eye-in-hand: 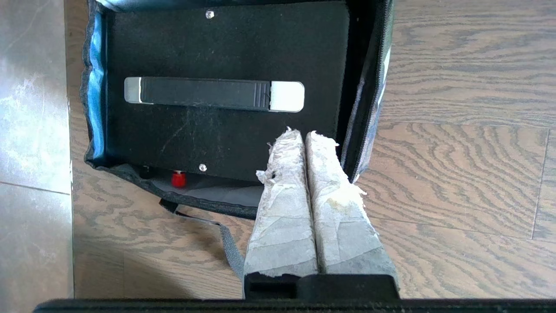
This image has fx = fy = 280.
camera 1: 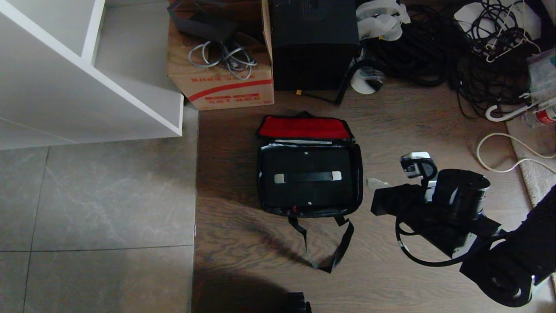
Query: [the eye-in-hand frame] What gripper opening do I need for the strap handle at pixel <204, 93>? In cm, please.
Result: 2.5 cm.
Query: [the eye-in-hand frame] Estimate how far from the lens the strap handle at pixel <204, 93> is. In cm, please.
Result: 25.4 cm.
